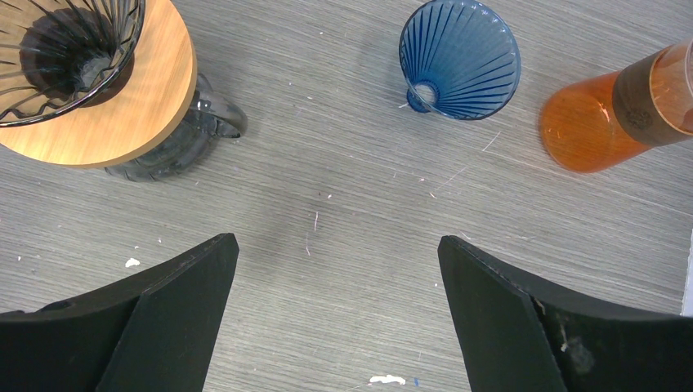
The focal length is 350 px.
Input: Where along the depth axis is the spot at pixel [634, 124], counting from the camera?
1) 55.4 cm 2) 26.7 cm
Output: 2)
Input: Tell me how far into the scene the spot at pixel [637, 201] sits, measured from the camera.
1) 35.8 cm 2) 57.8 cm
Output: 1)
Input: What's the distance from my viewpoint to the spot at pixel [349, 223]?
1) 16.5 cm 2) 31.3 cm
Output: 2)
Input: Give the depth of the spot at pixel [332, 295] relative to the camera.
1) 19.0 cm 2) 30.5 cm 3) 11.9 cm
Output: 2)
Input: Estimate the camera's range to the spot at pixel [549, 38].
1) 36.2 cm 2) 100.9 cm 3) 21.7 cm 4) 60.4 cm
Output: 1)
